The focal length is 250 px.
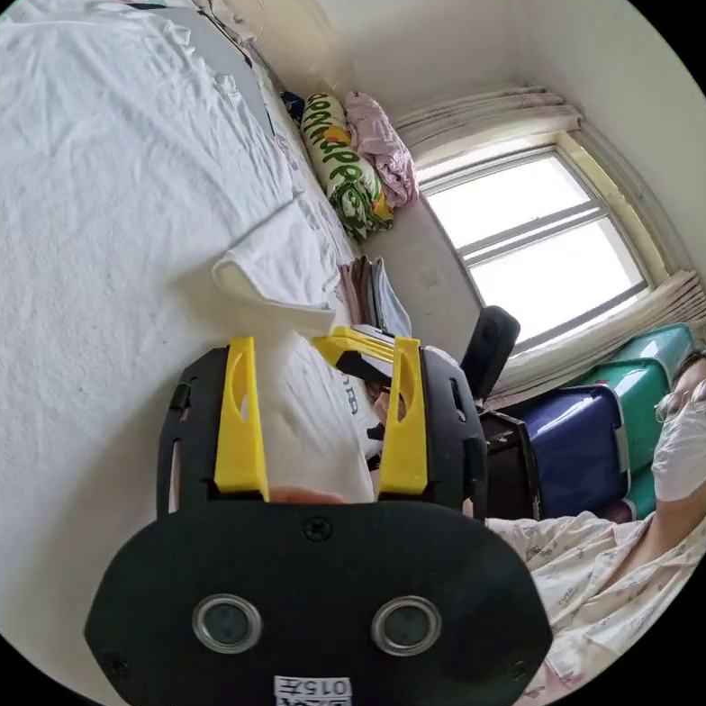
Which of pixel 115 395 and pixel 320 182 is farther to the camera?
pixel 320 182

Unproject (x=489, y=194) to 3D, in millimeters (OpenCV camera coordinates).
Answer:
(1399, -1514, 2005)

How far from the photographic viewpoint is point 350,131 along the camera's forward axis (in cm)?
140.7

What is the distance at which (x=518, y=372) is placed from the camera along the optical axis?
1.341m

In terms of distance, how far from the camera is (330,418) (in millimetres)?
366

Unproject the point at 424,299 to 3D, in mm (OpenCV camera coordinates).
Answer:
(533, -385, 1807)

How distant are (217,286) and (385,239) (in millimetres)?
1980

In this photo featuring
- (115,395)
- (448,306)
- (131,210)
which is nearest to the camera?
(115,395)

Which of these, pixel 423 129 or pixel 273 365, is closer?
pixel 273 365

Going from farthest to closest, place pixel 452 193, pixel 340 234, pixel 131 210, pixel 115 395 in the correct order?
pixel 452 193 > pixel 340 234 > pixel 131 210 > pixel 115 395

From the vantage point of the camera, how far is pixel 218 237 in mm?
228

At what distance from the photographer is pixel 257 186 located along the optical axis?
14.02 inches

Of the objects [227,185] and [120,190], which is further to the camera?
[227,185]

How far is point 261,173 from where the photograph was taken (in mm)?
397

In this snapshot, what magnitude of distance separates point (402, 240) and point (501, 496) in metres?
1.815

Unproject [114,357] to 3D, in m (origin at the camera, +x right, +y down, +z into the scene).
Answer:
(-0.138, 0.006, 0.106)

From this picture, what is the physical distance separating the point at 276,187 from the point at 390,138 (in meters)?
1.506

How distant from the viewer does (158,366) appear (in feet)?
0.444

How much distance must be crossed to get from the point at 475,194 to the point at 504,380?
186.1cm

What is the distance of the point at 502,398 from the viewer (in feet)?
4.384

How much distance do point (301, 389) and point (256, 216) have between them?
10.21 inches

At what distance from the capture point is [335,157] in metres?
1.301

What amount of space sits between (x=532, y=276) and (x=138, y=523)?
8.364ft
